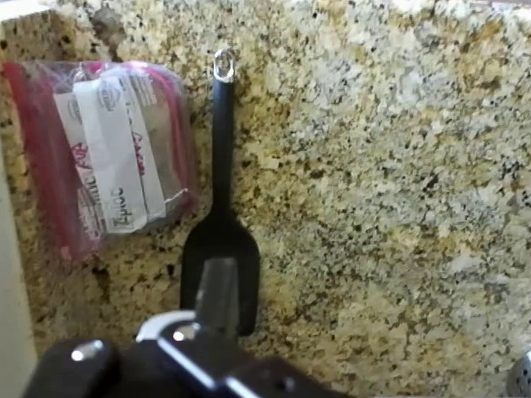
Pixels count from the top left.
Depth estimate for the plastic-wrapped package at (100,109), please.
1) 5412 mm
2) 1136 mm
3) 521 mm
4) 2480 mm
3
the plastic-wrapped package at (100,109) how wide
1) 94 mm
2) 158 mm
2
